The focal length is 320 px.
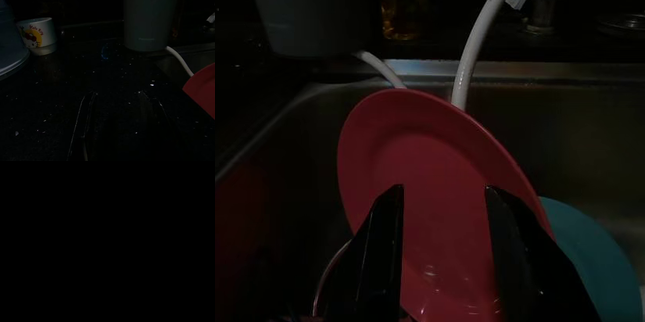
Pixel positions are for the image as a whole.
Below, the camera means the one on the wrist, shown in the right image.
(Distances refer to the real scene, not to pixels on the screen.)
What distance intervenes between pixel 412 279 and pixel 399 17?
26.2 cm

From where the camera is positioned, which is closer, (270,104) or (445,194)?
(445,194)

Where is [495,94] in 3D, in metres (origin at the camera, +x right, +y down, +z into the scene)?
(0.068, -0.069, 0.329)

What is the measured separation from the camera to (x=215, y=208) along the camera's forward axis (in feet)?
0.667

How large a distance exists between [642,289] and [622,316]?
53mm

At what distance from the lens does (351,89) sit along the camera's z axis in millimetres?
322

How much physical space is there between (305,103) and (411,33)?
0.454 ft

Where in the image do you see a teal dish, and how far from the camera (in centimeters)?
(591, 253), 32.8 centimeters

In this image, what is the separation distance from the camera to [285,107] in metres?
0.288

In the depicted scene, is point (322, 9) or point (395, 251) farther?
point (322, 9)

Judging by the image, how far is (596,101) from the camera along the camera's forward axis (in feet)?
1.062

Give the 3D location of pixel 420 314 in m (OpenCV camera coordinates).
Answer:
(-0.008, 0.127, 0.266)

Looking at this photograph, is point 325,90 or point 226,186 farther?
point 325,90

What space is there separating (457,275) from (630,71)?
0.863ft

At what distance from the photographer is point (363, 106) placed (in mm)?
224

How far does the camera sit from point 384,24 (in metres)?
0.337

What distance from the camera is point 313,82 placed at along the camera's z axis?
326mm

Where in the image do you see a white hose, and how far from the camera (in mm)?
(482,33), 205 mm

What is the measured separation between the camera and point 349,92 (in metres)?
0.322
